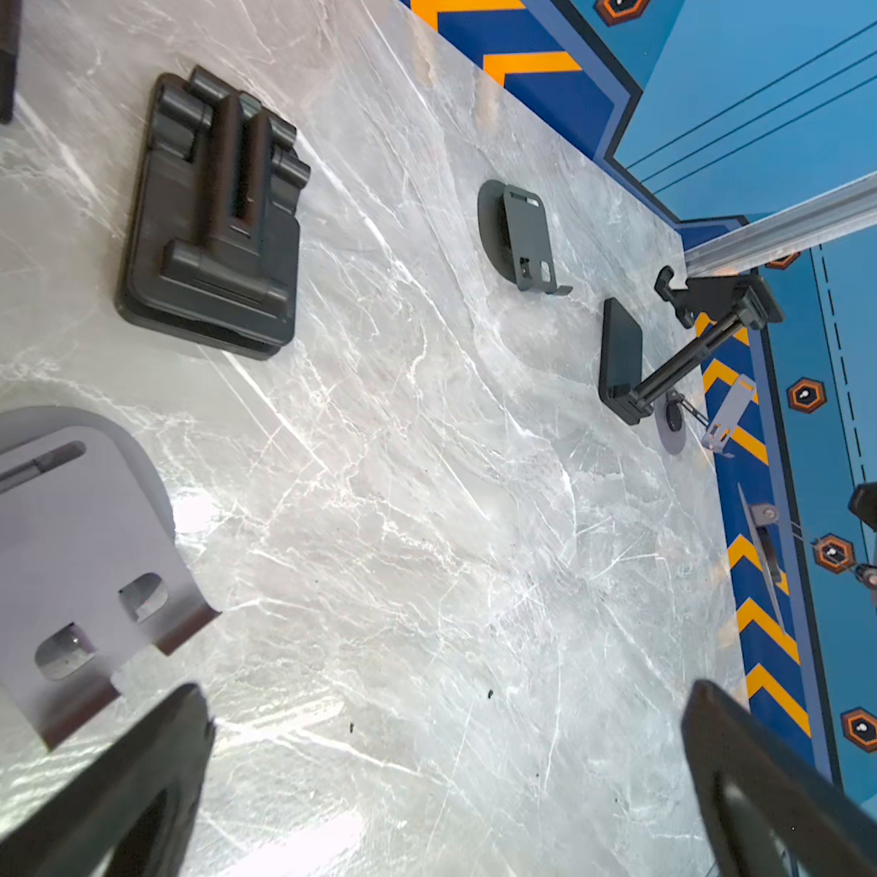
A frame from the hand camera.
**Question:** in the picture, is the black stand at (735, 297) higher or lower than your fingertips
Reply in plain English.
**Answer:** The black stand at (735, 297) is higher in the picture.

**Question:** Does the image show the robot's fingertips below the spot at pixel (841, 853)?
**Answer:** No.

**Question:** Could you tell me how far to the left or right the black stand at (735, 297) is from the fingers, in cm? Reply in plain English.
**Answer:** Laterally, the black stand at (735, 297) lies away from the gripper tips by 24.5 centimetres right.

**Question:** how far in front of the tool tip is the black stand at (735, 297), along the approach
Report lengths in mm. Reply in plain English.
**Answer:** Measured along the approach axis, the fingertips are short of the black stand at (735, 297) by 361 millimetres.

